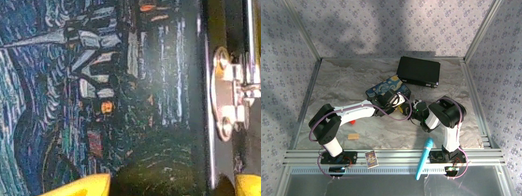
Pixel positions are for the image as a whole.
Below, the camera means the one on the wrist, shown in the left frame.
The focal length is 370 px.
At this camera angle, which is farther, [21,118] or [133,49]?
[21,118]

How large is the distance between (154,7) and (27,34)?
0.142 ft

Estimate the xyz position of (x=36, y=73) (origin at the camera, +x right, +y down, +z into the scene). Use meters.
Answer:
(-0.026, -0.007, 0.107)

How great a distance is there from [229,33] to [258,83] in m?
0.015

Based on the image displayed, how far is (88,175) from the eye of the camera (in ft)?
0.321

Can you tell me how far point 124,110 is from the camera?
8.9 cm

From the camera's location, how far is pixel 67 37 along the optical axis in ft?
0.326

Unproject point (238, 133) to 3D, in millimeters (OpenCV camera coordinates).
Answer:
(26, 9, 89)

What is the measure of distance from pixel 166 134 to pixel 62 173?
35 mm

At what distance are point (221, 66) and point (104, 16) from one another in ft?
0.105

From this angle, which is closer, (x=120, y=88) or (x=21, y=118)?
(x=120, y=88)

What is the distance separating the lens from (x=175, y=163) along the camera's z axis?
83mm

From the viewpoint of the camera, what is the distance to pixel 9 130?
11.5 centimetres

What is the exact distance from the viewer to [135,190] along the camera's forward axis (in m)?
0.089

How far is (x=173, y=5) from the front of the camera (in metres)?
0.080

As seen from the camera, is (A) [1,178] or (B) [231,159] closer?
(B) [231,159]

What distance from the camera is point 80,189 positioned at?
0.087m
